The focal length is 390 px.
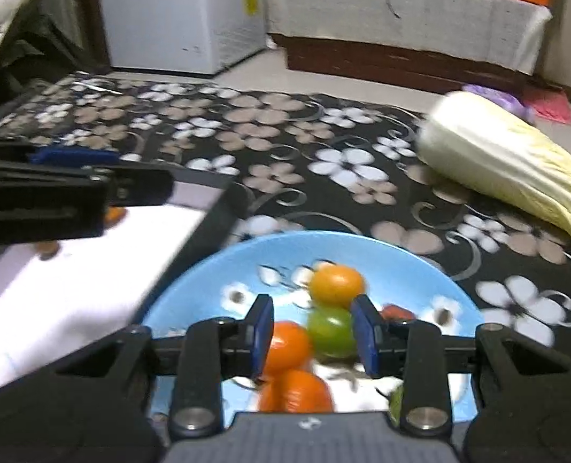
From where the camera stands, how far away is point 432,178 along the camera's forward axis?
0.379m

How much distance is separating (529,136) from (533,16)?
1.367 metres

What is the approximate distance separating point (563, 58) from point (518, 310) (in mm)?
1966

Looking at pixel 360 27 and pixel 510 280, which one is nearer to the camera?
pixel 510 280

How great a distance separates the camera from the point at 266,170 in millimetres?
405

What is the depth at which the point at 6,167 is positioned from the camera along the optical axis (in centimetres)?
11.3

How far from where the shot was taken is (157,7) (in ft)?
5.696

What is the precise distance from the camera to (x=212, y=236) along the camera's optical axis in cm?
30.5

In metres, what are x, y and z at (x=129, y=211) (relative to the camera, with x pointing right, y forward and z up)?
(-0.152, 0.366, 0.018)

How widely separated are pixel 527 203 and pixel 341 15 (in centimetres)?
158.6

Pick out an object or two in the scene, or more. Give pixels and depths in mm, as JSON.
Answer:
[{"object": "blue plate", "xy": [418, 268], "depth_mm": 249}, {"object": "orange fruit", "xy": [286, 346], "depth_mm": 207}, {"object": "green fruit", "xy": [332, 333], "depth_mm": 222}]

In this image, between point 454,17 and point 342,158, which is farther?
point 454,17

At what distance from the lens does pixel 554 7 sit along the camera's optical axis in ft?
4.448

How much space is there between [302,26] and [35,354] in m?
1.831

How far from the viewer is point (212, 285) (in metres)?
0.263

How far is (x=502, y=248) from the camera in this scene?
299 millimetres

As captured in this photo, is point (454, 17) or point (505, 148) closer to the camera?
point (505, 148)

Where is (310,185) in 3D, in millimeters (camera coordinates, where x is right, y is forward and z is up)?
(24, 380, 44)
